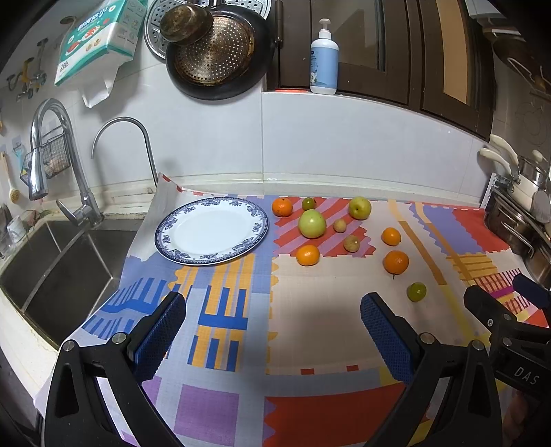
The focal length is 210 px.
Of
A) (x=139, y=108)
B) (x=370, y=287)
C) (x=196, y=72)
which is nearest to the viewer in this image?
(x=370, y=287)

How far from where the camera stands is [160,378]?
17.0 centimetres

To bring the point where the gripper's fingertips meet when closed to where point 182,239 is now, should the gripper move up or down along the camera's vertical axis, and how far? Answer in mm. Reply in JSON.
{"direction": "up", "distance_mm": 25}

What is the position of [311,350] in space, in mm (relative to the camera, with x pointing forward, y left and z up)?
(210, -43, -131)

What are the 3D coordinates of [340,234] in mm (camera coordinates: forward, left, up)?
(387, -128, -2)

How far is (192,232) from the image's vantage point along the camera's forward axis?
390 mm

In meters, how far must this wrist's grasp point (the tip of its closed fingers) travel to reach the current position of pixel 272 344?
0.13

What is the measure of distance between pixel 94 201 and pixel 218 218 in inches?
15.86

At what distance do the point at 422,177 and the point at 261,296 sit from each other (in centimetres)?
50.4

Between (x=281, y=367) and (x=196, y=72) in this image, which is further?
(x=196, y=72)

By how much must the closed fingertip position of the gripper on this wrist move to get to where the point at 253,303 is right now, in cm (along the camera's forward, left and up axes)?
(13.5, 2.4, -5.7)

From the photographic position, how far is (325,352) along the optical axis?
0.677 ft

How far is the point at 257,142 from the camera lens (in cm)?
43.3

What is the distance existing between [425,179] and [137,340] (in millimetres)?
632

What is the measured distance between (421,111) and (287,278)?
55.8cm

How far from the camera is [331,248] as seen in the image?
13.99 inches

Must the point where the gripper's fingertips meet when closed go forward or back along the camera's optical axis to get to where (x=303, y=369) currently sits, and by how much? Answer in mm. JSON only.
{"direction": "forward", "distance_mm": 61}

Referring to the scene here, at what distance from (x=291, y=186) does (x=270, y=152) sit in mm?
91

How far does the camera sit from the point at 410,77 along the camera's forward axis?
0.34 m

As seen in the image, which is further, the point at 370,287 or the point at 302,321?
the point at 370,287

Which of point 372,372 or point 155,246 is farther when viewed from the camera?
point 155,246

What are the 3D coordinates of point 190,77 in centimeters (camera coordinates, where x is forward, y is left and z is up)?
(31.0, 16.3, 30.9)

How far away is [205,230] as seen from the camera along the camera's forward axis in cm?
39.7

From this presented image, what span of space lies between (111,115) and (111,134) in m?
0.05

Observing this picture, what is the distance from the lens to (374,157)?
0.43 meters

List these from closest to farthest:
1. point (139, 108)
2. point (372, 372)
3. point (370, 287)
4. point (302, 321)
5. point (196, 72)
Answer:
point (372, 372) < point (302, 321) < point (370, 287) < point (196, 72) < point (139, 108)

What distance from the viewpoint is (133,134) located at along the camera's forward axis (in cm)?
41.2
